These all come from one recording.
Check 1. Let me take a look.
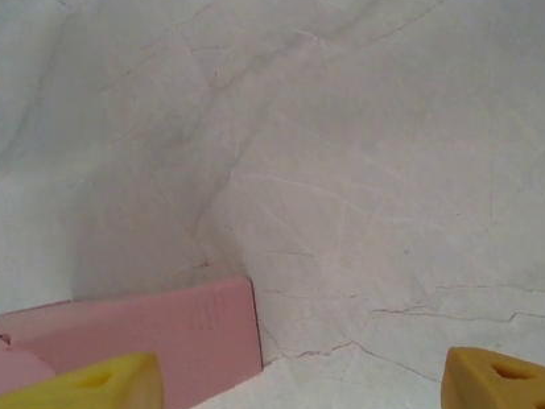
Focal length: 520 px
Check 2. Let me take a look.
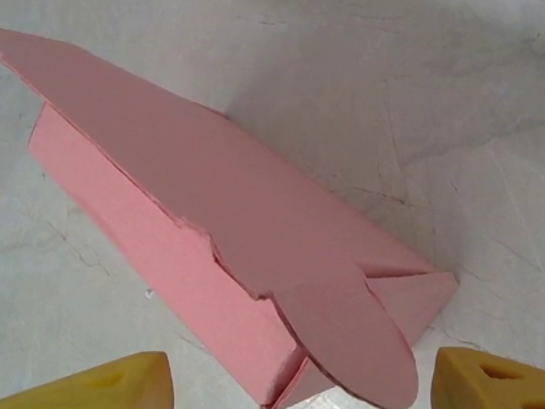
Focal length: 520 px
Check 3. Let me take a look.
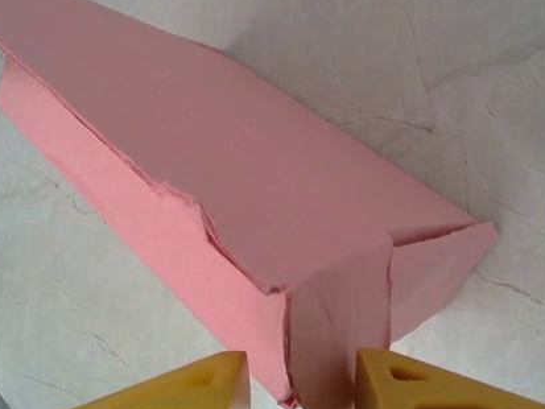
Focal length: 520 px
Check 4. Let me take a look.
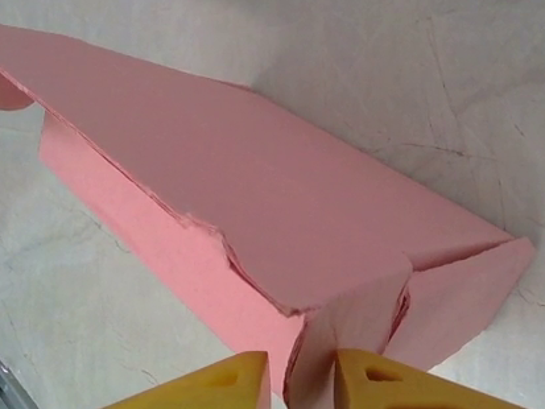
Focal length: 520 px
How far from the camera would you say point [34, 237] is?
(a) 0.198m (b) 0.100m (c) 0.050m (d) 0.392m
(d) 0.392m
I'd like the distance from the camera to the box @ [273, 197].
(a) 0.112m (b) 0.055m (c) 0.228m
(a) 0.112m
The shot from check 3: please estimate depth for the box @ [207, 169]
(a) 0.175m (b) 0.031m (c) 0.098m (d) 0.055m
(c) 0.098m
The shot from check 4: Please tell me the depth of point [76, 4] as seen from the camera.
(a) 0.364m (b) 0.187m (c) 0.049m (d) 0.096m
(a) 0.364m
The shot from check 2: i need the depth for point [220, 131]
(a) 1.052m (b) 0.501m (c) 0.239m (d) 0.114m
(c) 0.239m
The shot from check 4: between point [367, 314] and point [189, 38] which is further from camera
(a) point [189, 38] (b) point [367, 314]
(a) point [189, 38]
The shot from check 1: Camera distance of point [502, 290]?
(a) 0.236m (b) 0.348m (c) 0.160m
(c) 0.160m
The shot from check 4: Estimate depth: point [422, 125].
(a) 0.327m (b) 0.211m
(b) 0.211m
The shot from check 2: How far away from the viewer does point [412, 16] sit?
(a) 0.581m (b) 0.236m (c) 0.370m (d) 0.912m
(b) 0.236m
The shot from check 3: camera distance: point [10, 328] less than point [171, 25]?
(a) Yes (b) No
(b) No
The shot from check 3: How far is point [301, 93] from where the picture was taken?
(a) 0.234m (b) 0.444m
(a) 0.234m
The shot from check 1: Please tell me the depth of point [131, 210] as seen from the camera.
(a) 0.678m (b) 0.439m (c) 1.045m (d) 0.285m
(d) 0.285m
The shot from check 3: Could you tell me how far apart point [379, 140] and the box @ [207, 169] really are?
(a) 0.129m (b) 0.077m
(a) 0.129m
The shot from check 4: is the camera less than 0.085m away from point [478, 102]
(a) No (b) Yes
(a) No
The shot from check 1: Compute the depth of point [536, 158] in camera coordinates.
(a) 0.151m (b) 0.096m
(a) 0.151m
